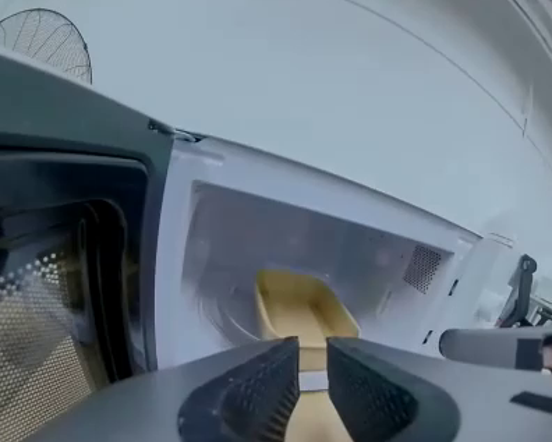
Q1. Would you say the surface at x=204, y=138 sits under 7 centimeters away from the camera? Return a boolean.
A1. false

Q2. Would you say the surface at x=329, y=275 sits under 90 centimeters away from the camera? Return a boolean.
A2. true

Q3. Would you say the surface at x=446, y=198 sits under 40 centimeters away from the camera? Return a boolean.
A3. true

